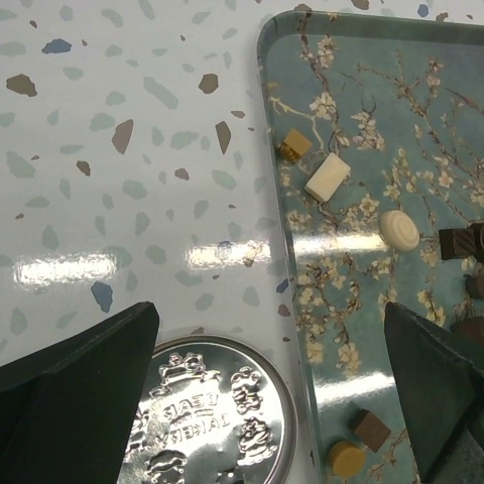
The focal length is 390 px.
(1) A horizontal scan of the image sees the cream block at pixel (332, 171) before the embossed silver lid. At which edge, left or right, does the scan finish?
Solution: Left
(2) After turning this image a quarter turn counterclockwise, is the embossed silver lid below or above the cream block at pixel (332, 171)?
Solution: Below
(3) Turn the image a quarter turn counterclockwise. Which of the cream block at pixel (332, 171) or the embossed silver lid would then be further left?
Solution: The cream block
